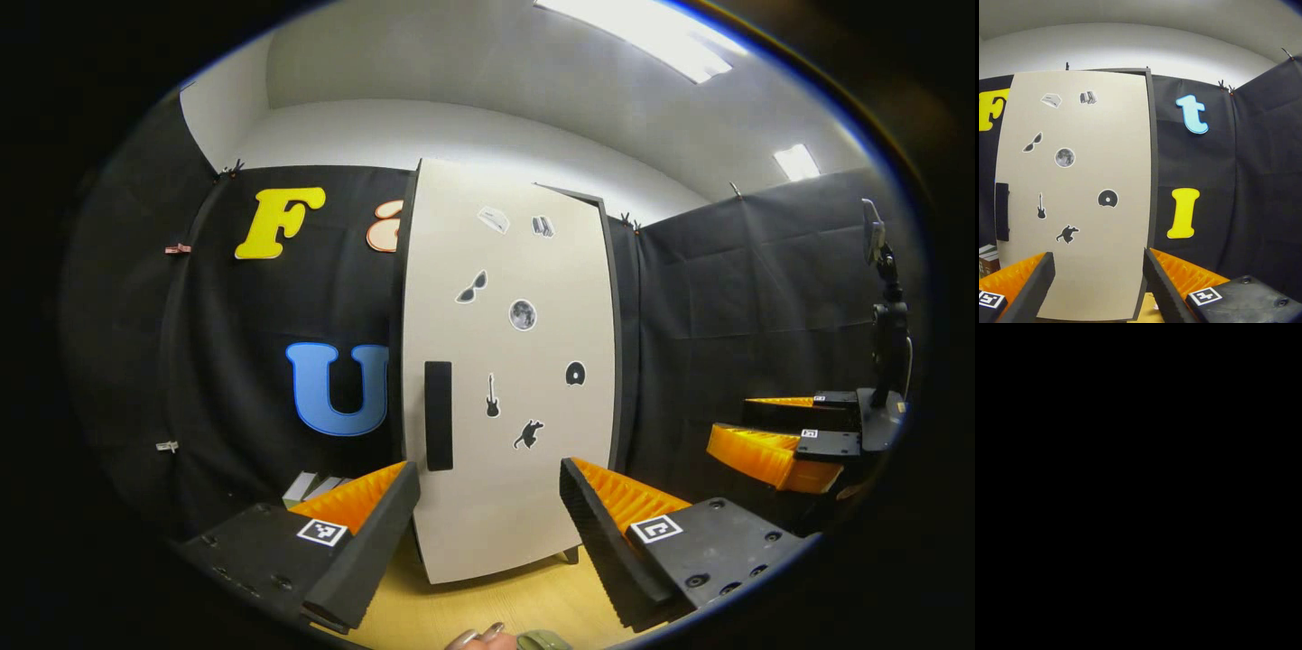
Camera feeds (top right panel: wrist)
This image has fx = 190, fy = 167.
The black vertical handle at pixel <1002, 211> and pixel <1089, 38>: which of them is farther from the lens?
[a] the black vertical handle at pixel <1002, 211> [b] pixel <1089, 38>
[b] pixel <1089, 38>
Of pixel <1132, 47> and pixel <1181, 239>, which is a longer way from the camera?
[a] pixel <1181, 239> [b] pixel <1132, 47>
[b] pixel <1132, 47>
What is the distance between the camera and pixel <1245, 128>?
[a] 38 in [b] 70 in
[a] 38 in
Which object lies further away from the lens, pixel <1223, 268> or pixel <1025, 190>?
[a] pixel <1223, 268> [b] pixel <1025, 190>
[a] pixel <1223, 268>
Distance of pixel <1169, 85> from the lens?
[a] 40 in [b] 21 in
[a] 40 in
